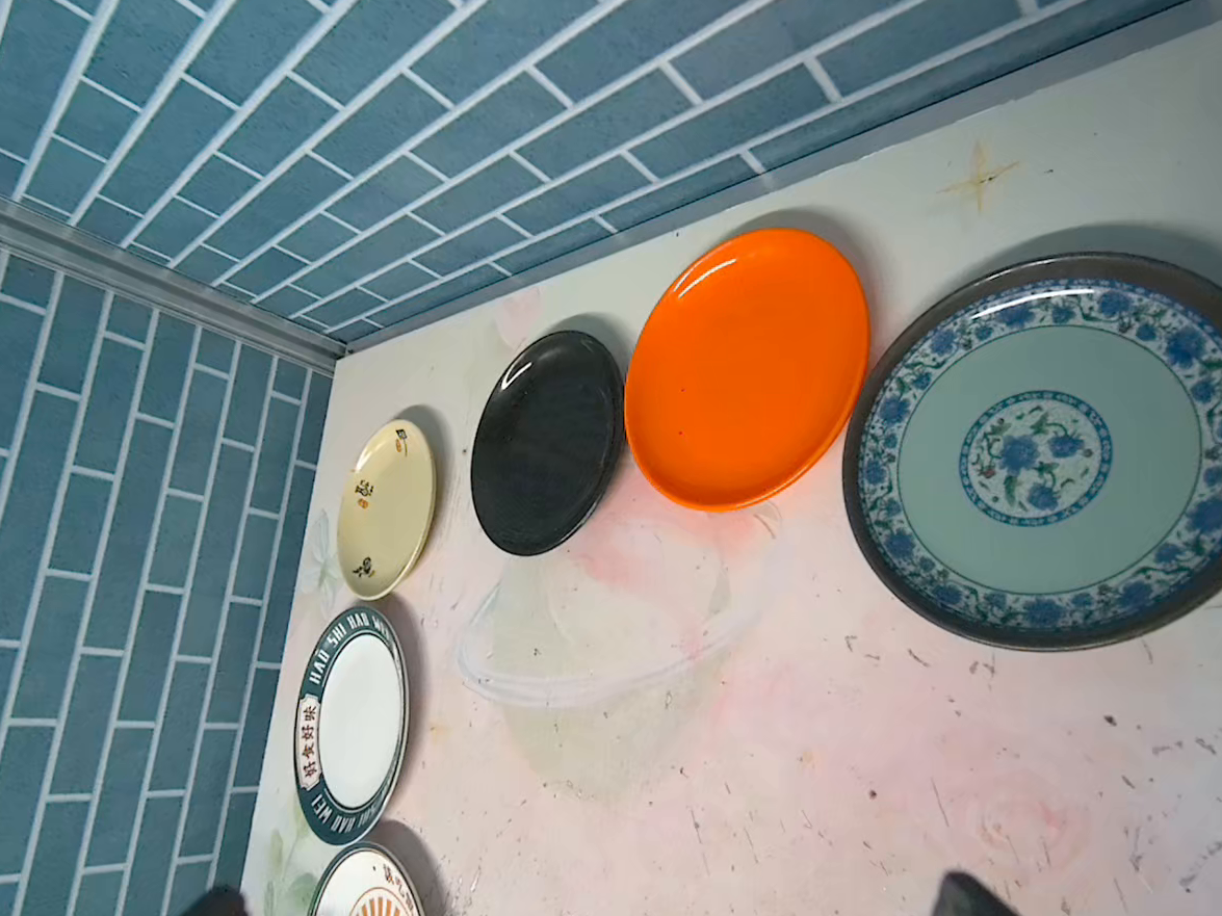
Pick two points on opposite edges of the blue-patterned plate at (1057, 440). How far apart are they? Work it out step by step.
Real span ≈ 14.9 cm
Edges: (1052, 257), (1060, 648)
Span in pixels = √((1060 − 1052)² + (648 − 257)²) = 391 px
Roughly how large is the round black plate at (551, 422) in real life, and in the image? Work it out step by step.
Real span ≈ 15.0 cm
Edges: (507, 551), (587, 334)
Span in pixels = √((587 − 507)² + (551 − 334)²) = 231 px
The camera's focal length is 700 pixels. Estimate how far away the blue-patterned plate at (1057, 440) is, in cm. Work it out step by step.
Distance = focal length × real span / span in pixels = 700 × 14.9 / 391 = 26.7 cm
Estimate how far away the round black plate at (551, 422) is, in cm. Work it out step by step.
Distance = focal length × real span / span in pixels = 700 × 15.0 / 231 = 45.5 cm
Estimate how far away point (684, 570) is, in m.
0.41
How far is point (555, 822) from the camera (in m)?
0.43
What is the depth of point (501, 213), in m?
0.53
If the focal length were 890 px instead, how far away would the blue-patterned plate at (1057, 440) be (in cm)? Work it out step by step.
Distance = focal length × real span / span in pixels = 890 × 14.9 / 391 = 33.9 cm
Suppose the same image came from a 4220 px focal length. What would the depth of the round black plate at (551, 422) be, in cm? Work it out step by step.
Distance = focal length × real span / span in pixels = 4220 × 15.0 / 231 = 274.0 cm
